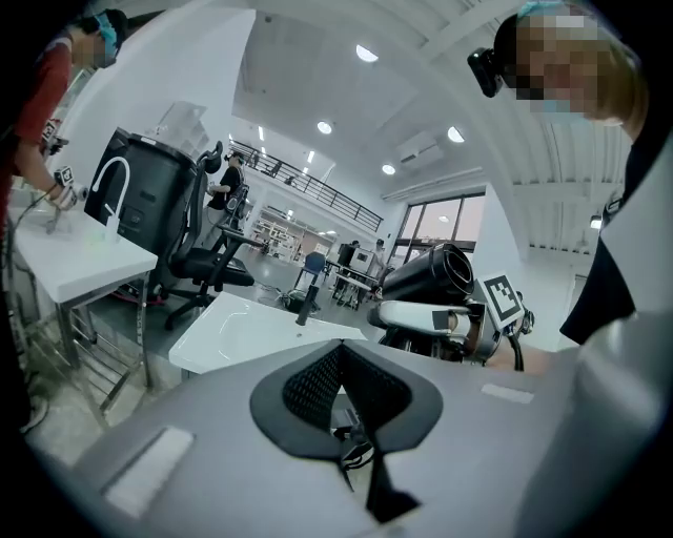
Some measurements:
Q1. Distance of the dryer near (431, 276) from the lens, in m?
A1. 0.154m

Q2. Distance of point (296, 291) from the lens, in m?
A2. 1.960m

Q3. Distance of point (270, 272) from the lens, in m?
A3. 3.174m

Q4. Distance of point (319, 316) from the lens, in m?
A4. 2.148m

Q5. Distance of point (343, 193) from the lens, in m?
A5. 6.133m

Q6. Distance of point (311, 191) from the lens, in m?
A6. 5.762m

